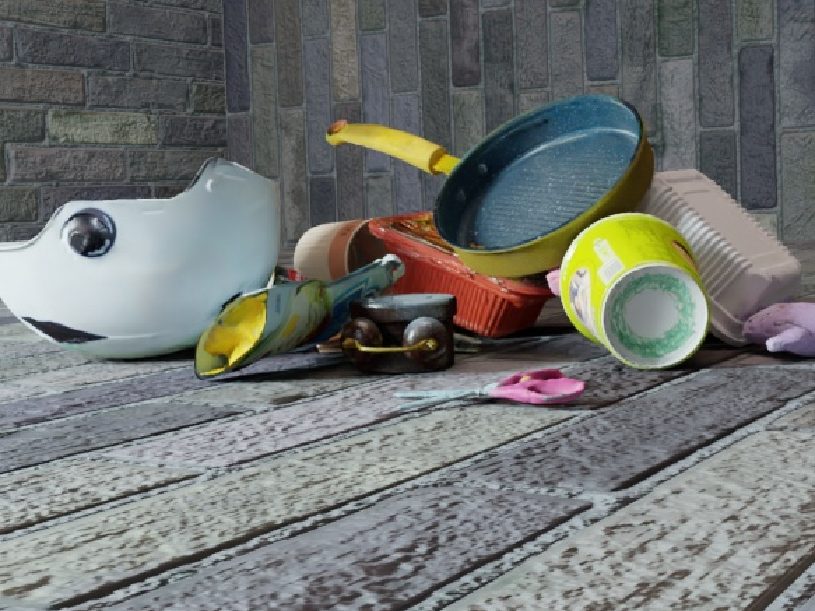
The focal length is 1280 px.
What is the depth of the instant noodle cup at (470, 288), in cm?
120.1
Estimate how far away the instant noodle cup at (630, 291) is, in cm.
95.8
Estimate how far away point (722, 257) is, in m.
1.054
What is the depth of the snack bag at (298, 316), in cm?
99.1
